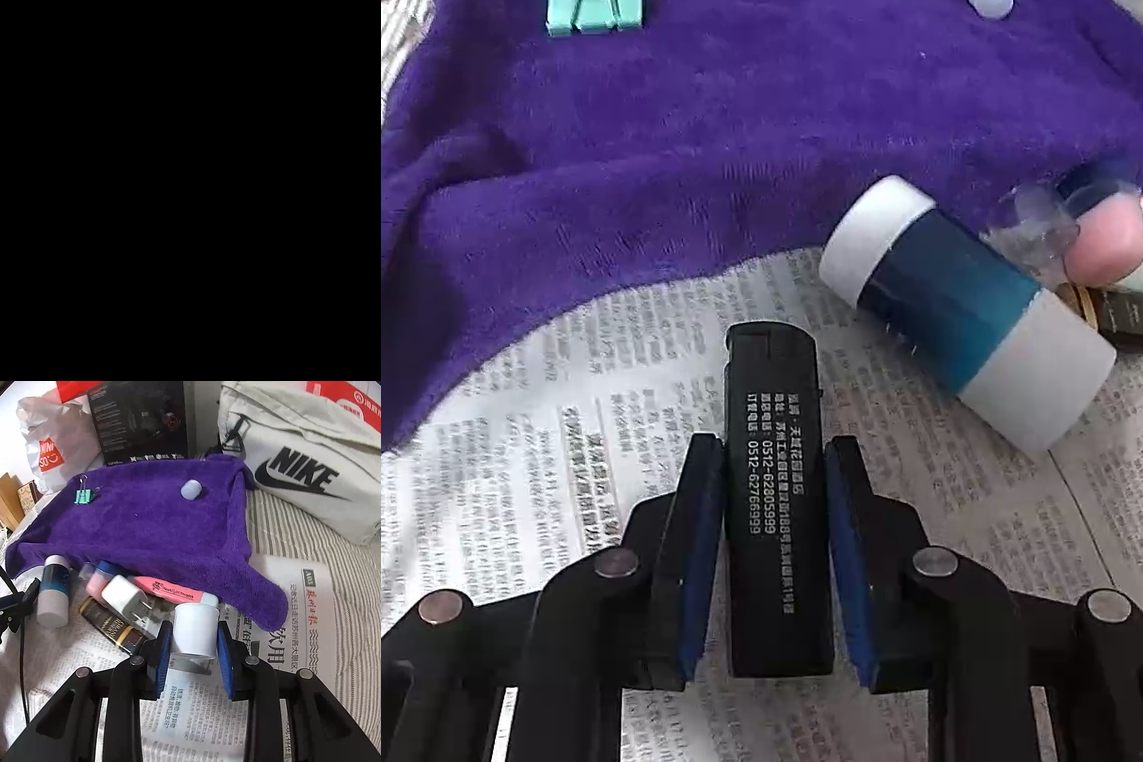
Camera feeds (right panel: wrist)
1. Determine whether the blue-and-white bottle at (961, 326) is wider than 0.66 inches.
Yes.
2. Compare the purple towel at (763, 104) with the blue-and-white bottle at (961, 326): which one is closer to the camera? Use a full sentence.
Between the purple towel at (763, 104) and the blue-and-white bottle at (961, 326), the one more in the foreground is the blue-and-white bottle.
